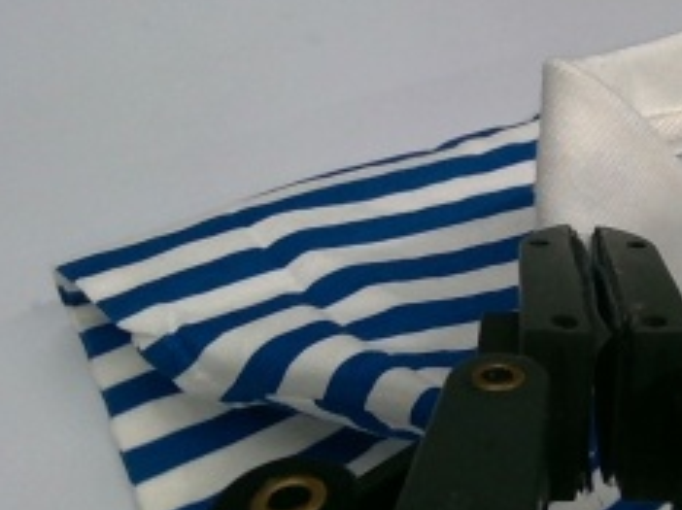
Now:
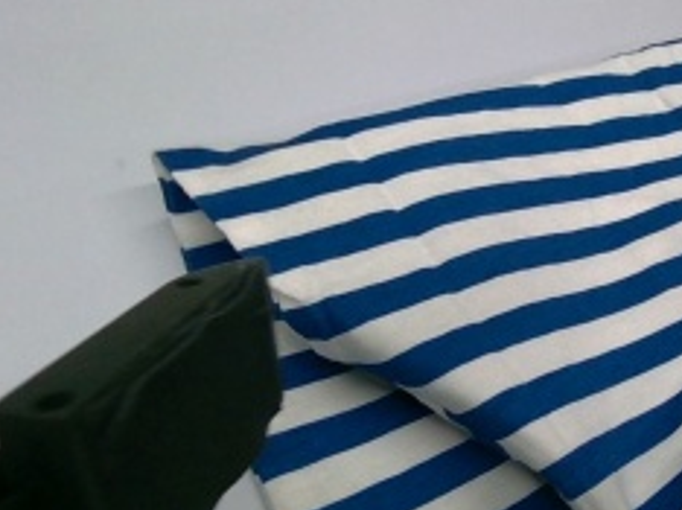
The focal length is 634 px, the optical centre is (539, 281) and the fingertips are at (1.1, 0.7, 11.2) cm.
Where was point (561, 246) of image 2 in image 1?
[443, 263]
